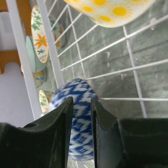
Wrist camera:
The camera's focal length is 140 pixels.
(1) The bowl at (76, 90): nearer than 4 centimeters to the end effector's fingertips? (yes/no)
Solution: yes
